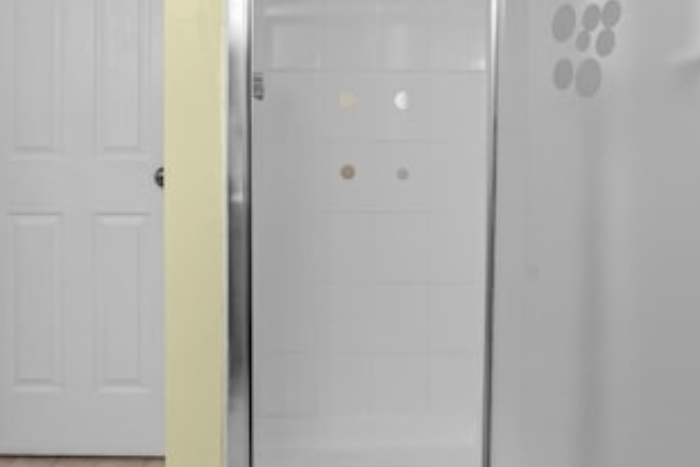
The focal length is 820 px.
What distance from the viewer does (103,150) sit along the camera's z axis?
8.75 feet

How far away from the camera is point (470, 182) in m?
3.02

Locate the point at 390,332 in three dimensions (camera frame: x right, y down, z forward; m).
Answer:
(0.14, 0.35, 3.02)

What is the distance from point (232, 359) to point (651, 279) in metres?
0.86

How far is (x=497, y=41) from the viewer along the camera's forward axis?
1.96 meters

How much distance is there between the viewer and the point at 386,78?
9.61ft

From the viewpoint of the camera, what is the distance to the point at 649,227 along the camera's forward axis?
140 centimetres

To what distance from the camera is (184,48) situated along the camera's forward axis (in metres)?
1.67

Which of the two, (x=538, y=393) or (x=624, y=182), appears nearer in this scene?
(x=624, y=182)

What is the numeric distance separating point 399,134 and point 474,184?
33cm

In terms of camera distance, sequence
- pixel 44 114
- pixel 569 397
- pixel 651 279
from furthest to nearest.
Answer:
1. pixel 44 114
2. pixel 569 397
3. pixel 651 279

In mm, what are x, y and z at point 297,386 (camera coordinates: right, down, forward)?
(-194, 545, 2980)

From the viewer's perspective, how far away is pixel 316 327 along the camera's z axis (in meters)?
2.99

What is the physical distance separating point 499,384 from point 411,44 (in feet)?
4.57

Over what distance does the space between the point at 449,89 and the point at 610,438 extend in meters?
1.67

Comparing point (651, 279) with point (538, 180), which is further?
point (538, 180)

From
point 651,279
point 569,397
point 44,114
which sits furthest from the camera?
point 44,114

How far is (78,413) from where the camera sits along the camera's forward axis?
2709 millimetres

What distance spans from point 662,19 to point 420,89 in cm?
163

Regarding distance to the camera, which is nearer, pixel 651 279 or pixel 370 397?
pixel 651 279

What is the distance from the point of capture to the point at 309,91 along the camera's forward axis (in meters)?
2.91

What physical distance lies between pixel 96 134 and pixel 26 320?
67 cm

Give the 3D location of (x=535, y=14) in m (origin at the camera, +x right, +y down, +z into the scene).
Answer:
(0.40, -0.47, 1.78)
